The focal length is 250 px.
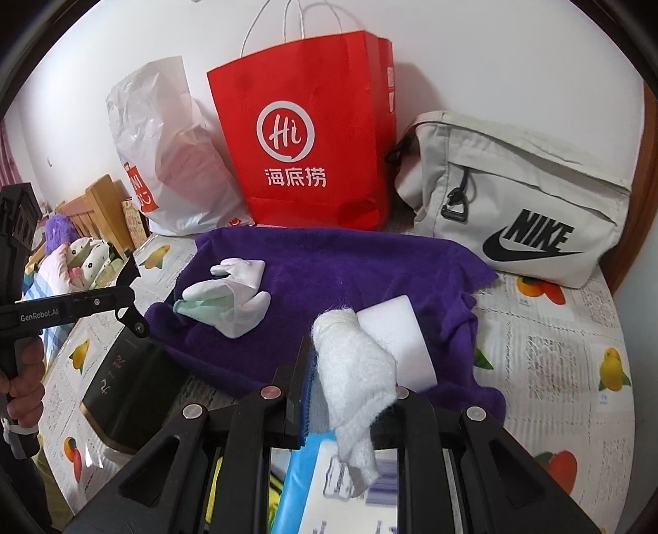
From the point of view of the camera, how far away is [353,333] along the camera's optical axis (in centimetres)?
10.0

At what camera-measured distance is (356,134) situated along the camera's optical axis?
0.846ft

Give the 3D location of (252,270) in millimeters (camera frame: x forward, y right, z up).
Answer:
(308, -95, -3)

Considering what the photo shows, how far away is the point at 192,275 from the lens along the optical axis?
304 mm

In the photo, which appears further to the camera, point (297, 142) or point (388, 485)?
point (297, 142)

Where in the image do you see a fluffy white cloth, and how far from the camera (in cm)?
(353, 369), 8.5 cm

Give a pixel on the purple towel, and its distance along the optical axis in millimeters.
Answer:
(350,270), 306 millimeters

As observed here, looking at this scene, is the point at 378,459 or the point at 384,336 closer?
the point at 378,459

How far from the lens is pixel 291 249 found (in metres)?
0.336

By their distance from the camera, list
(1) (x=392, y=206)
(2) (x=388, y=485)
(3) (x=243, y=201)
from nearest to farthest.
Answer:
1. (2) (x=388, y=485)
2. (1) (x=392, y=206)
3. (3) (x=243, y=201)

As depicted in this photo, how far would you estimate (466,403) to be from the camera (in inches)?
5.73

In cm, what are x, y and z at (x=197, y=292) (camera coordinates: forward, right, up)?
(25.7, -14.7, -2.7)

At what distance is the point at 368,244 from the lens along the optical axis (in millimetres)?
307

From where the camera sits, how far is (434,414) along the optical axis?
62 mm

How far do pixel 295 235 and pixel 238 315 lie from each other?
0.430ft

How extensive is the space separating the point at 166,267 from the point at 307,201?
0.265 metres

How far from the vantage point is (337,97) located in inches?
9.20

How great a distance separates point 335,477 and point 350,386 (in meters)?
0.084

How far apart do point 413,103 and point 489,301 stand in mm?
297
